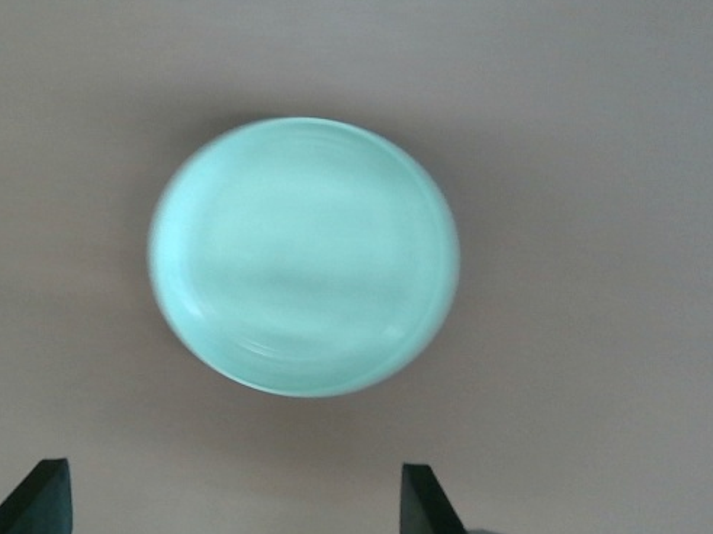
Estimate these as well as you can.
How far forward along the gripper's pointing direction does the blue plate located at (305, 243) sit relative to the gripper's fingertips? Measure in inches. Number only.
9.1

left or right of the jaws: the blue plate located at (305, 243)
right

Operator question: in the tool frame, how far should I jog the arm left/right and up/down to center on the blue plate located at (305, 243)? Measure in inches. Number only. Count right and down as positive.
1.3, -2.1

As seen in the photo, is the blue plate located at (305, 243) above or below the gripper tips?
above

